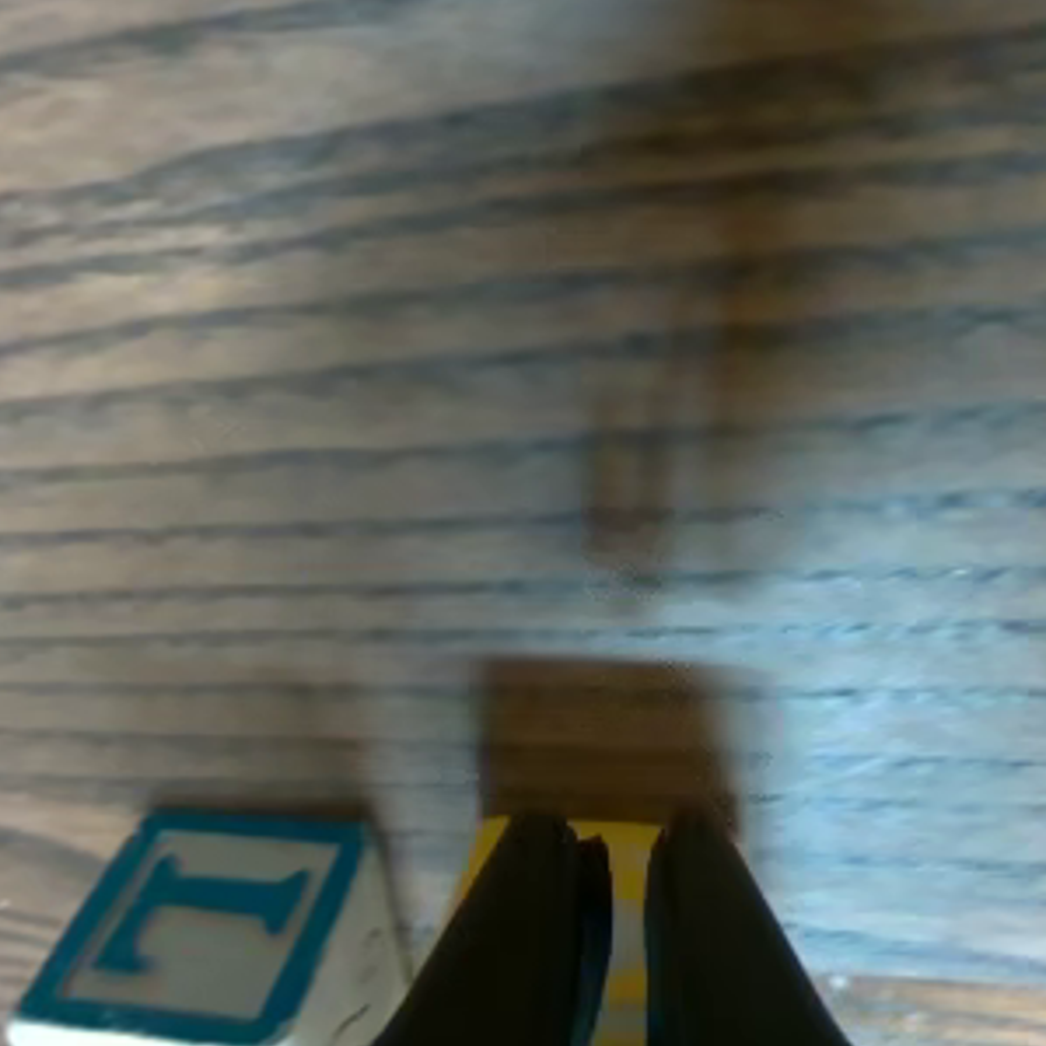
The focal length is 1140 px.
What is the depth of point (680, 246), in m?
0.10
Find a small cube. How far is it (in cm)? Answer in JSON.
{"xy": [225, 970], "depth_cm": 11.6}
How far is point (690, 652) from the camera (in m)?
0.12
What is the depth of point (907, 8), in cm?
8.5
